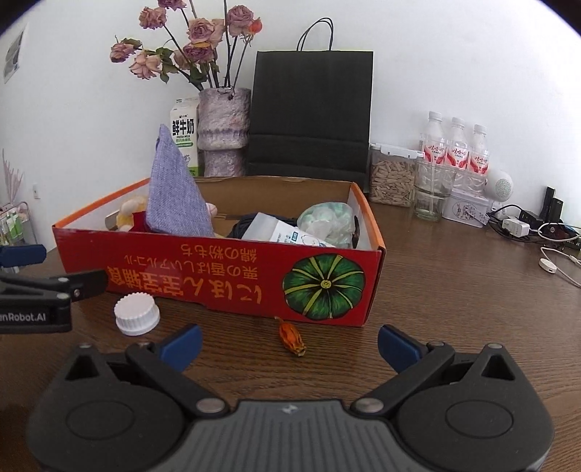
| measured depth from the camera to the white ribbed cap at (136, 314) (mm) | 188 |
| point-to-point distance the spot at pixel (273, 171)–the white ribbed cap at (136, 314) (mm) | 449 |
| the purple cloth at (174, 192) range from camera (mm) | 256 |
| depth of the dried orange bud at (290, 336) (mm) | 186 |
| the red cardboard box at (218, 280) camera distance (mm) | 202 |
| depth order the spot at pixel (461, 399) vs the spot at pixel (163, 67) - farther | spot at pixel (163, 67) |
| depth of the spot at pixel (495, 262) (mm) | 330 |
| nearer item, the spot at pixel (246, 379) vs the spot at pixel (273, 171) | spot at pixel (246, 379) |
